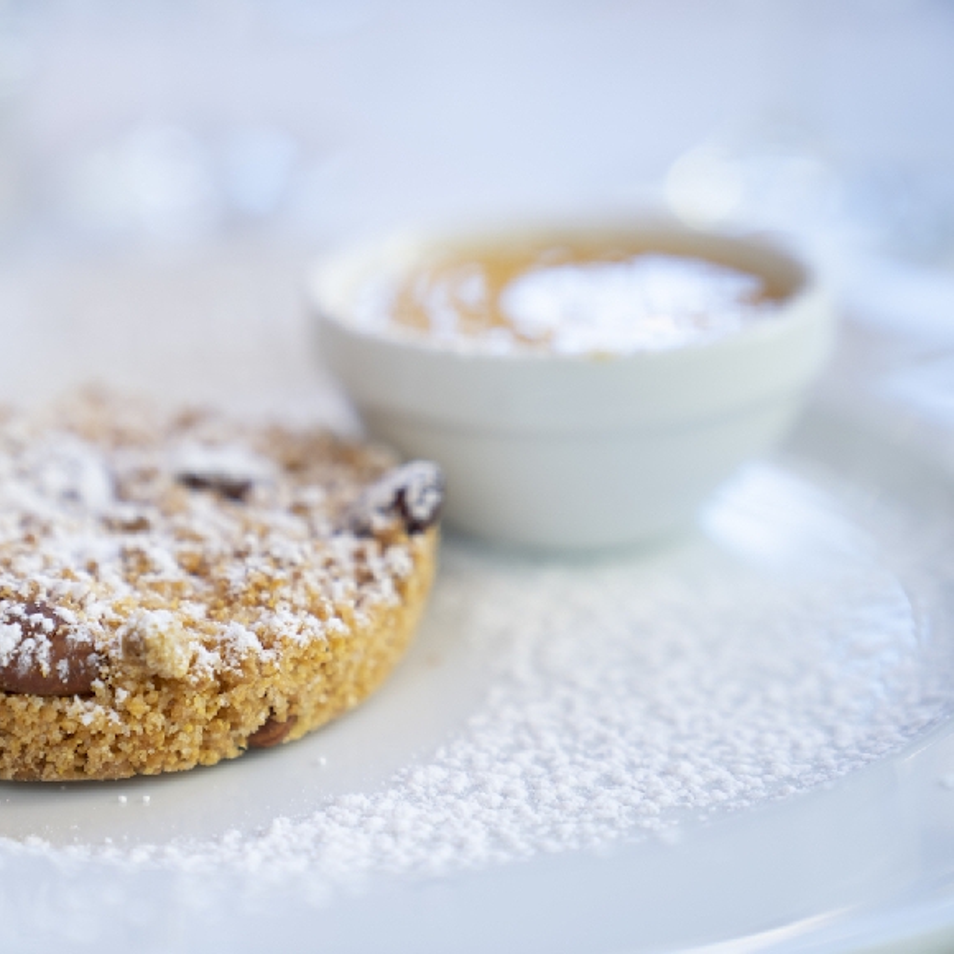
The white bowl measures 6.7 cm across.
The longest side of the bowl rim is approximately 8.4 cm.
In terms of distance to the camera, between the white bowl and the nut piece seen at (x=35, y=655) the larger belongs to the white bowl.
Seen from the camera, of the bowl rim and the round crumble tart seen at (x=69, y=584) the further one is the bowl rim.
